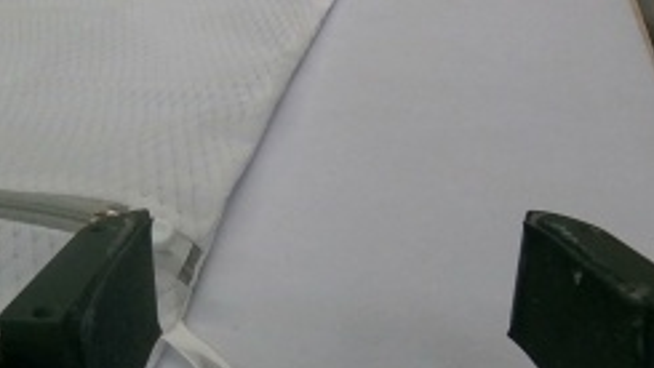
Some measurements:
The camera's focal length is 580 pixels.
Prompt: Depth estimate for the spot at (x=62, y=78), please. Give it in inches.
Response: Depth: 13.1 inches.

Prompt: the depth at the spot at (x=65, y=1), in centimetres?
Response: Looks like 43.7 centimetres.

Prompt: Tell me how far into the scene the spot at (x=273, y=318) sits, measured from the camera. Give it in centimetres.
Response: That's 18.3 centimetres.

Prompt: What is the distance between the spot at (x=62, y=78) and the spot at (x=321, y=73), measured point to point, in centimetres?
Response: Roughly 15.0 centimetres in a straight line.

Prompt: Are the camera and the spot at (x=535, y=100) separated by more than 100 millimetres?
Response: Yes.

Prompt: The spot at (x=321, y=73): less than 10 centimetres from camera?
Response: No.

